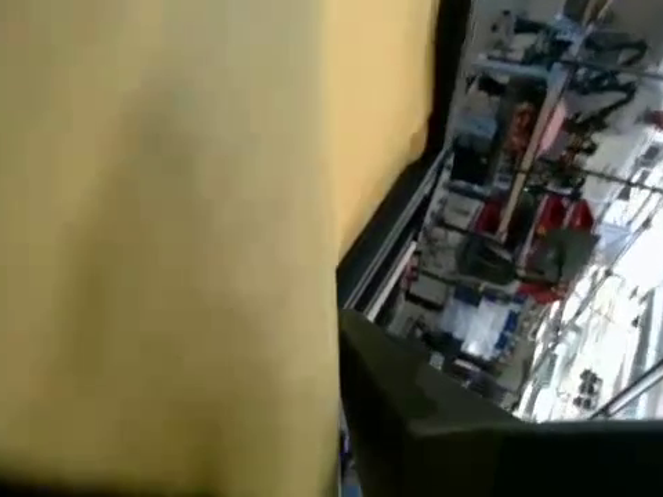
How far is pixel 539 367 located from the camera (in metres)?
3.818

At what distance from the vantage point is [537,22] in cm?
351.9

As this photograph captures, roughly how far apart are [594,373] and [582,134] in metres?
1.846

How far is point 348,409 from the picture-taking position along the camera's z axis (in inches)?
3.47

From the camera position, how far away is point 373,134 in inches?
10.47

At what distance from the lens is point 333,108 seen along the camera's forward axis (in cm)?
20.5

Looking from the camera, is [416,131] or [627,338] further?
[627,338]

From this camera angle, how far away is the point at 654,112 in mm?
3233

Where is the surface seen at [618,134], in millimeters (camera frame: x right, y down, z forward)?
(2044, -817, 3368)

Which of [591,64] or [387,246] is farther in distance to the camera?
[591,64]

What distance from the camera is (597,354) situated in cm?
367.2

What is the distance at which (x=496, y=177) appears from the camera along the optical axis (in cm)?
371.7

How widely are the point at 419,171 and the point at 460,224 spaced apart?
3921 millimetres

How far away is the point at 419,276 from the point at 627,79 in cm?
205.6

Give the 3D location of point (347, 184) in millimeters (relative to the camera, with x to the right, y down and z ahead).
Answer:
(8, -36, 255)

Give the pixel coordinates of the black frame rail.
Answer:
(397,249)

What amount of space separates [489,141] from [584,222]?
1044 millimetres
